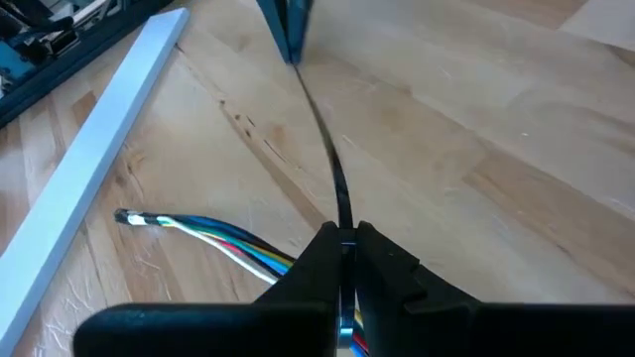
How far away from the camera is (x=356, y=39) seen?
0.797 feet

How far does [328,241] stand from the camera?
0.283ft

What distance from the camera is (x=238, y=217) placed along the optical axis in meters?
0.193

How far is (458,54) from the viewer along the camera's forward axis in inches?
8.01

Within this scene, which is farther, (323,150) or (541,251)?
(323,150)

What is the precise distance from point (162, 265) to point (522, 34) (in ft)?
0.857

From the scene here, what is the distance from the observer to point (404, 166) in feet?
0.576

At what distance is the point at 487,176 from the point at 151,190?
8.51 inches

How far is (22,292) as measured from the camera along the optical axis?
8.25 inches

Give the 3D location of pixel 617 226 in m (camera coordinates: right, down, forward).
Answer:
(0.122, 0.019, 0.130)

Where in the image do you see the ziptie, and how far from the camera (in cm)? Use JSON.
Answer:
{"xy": [338, 176], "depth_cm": 18.5}

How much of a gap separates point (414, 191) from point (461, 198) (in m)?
0.023

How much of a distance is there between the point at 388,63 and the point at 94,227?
0.781 ft

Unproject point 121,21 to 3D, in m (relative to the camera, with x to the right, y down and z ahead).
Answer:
(-0.232, -0.188, 0.373)

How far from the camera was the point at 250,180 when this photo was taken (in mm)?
205

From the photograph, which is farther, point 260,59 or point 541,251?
point 260,59

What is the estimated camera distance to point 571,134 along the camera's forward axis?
0.155 metres

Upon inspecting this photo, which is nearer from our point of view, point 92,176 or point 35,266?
point 35,266
